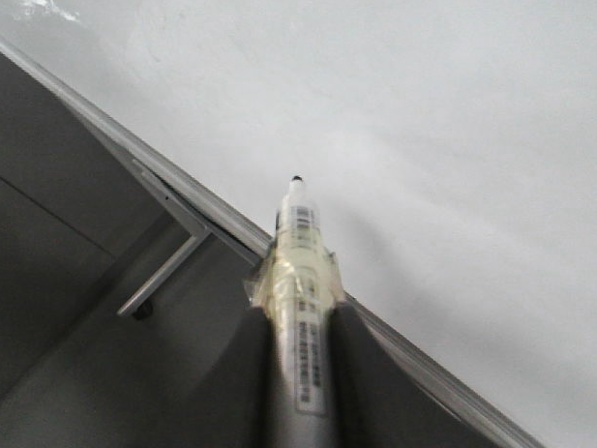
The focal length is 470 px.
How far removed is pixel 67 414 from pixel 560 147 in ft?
4.459

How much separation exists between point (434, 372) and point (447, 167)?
119 millimetres

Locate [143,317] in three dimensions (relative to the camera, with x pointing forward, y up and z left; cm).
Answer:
(129.6, -25.3, 41.9)

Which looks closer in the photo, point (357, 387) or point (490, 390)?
point (357, 387)

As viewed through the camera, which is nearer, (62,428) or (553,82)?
(553,82)

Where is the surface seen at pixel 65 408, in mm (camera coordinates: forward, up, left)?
(1238, -472, 596)

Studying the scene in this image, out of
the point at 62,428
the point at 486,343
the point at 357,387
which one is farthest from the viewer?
the point at 62,428

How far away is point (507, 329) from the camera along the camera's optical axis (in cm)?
22.1

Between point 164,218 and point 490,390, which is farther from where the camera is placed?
point 164,218

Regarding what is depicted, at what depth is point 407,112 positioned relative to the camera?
0.211 m

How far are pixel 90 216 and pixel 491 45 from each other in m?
1.091

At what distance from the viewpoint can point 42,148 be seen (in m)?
0.917

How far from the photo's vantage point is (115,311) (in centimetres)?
131.9

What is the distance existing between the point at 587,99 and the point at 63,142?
0.969 metres

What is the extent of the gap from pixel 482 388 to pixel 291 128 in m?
0.170

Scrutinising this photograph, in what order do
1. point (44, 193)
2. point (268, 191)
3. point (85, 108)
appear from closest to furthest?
point (268, 191), point (85, 108), point (44, 193)

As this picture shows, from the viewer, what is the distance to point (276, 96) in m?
0.264

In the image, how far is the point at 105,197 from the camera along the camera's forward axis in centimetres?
110.9

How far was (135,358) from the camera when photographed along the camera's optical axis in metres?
1.251

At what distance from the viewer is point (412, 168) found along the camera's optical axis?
0.725 ft

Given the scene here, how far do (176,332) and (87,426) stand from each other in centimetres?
30.4

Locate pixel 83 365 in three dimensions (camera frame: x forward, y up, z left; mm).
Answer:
(1278, -374, 569)

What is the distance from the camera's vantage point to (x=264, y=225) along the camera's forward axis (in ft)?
1.055
